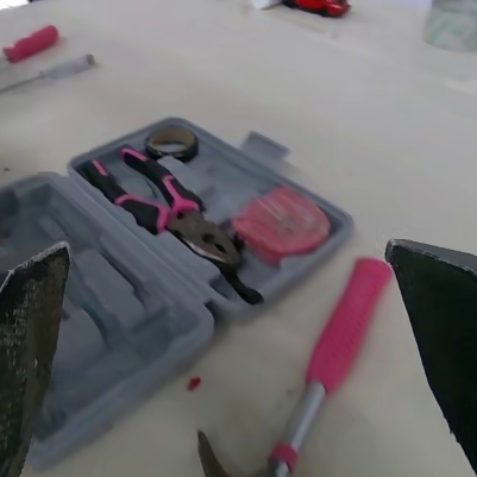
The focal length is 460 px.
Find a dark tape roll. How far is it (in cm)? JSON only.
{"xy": [175, 139], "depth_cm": 39.5}
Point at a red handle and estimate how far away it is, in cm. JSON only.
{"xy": [341, 340], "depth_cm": 24.8}
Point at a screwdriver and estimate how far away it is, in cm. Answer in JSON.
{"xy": [43, 38], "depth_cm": 58.1}
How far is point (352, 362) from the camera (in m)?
0.243
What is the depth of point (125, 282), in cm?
27.8
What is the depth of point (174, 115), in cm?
46.1
